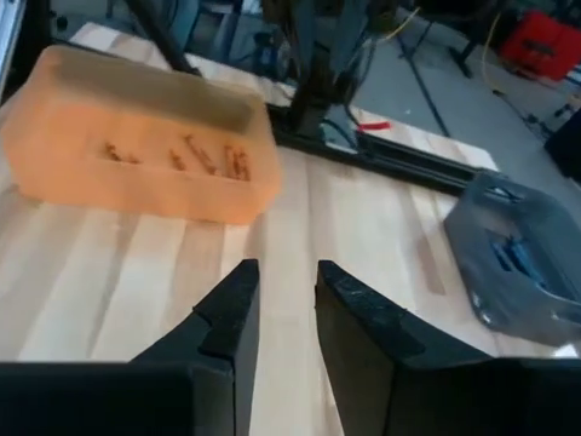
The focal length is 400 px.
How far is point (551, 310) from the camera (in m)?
0.393
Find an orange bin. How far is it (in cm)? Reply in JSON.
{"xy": [134, 138], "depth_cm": 46.8}
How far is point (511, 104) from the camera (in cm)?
375.2
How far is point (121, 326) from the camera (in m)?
0.311
